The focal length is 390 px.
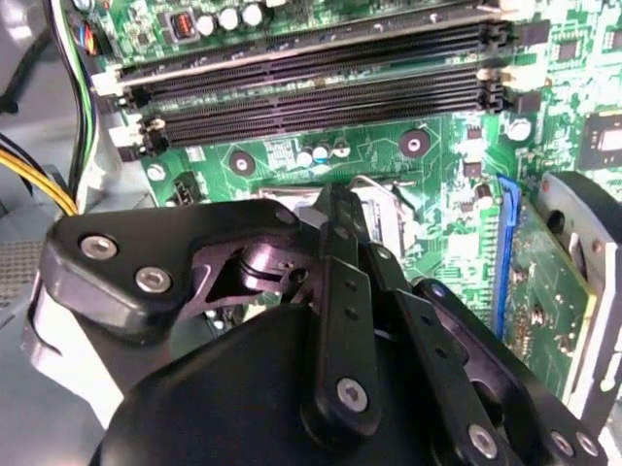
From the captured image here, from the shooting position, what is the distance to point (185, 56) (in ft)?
0.48

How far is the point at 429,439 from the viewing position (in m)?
0.07

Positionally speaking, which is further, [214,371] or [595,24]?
[595,24]

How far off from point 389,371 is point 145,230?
6.1 centimetres

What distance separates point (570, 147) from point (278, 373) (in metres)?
0.14

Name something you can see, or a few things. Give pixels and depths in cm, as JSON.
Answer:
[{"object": "card", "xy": [544, 290], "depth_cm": 12.6}]

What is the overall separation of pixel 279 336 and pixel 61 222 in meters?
0.05

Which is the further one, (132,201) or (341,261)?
(132,201)

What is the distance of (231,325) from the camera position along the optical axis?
0.719 ft

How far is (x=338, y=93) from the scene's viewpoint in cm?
14.7

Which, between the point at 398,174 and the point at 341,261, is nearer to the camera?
the point at 341,261

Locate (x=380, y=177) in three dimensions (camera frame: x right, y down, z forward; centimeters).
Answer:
(3.0, -2.3, 16.6)

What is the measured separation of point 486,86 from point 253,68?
0.08 meters

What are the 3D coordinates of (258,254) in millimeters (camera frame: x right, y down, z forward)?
(-15, 7, 111)

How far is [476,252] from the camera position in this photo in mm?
179

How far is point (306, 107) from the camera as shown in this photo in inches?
5.95

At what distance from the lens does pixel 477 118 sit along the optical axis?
147mm

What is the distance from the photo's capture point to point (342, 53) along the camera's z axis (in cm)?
13.6
